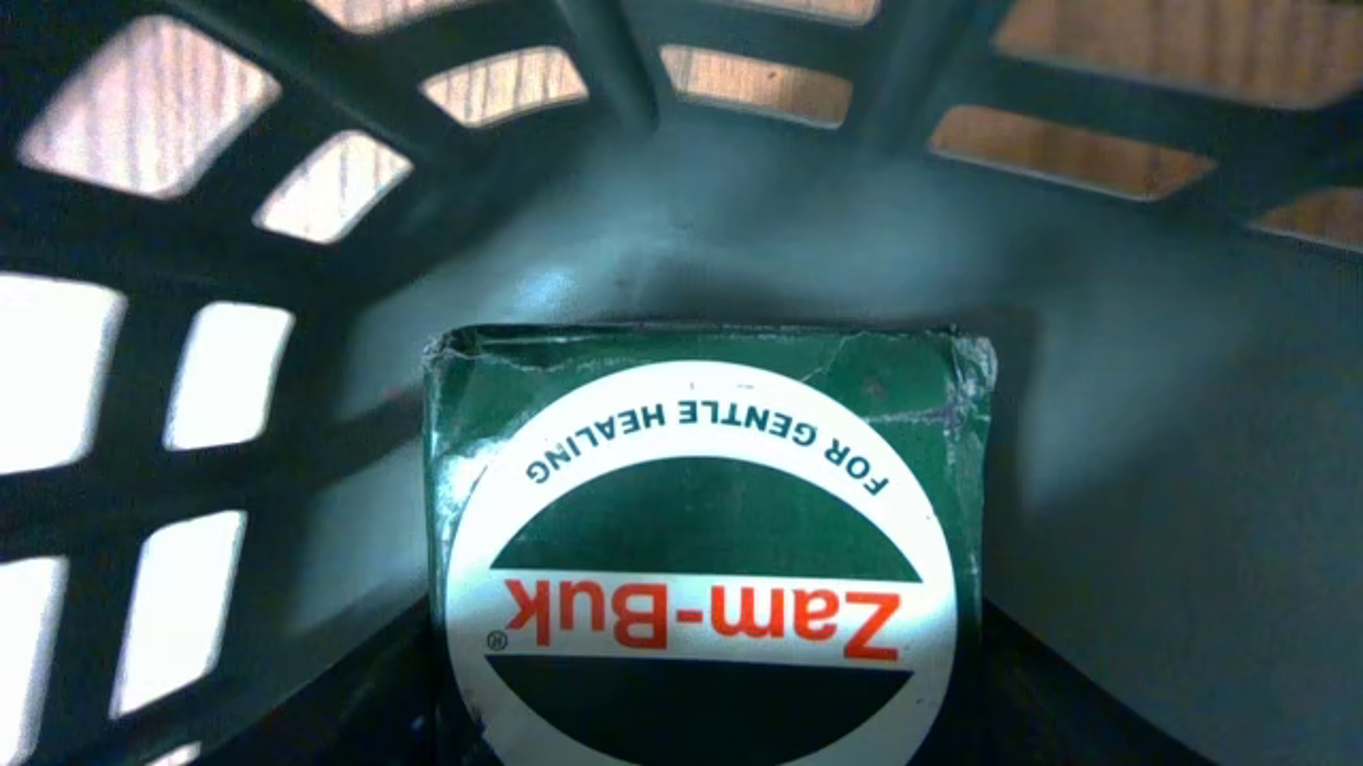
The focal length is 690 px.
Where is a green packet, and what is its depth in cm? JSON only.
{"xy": [708, 488], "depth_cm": 7.5}
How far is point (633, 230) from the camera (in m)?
0.132
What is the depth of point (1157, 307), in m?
0.121
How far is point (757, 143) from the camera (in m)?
0.128
